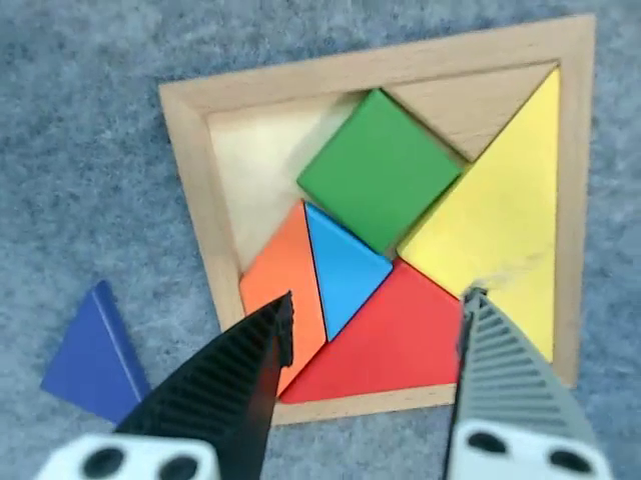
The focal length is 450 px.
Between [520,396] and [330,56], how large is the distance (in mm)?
95

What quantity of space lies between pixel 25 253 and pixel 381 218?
11.8 cm

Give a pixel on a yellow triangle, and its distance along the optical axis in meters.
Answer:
[501, 220], 0.137 meters

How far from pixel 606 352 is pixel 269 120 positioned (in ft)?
0.47

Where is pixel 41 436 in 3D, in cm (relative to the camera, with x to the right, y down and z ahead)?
(-10.7, 7.5, 17.4)

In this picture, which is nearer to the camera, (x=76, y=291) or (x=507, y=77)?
(x=507, y=77)

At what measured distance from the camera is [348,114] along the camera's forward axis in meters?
0.13

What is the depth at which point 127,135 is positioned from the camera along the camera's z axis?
139 mm

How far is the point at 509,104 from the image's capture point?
0.13 metres

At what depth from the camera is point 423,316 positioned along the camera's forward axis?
0.15 m

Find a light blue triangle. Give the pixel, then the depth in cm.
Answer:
[341, 265], 14.3 cm

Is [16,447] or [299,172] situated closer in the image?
[299,172]

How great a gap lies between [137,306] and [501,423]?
12.3cm

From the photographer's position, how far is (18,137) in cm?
13.9

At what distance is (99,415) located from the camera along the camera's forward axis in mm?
162

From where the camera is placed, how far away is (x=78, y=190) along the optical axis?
0.14m

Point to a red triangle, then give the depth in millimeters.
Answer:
(396, 350), 153 millimeters

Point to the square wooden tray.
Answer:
[381,65]

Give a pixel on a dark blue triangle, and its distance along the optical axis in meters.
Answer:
(90, 350), 0.155 meters

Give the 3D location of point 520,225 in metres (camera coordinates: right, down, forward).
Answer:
(0.060, -0.005, 0.137)

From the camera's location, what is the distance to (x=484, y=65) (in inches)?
4.84

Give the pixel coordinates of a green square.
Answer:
[379, 169]
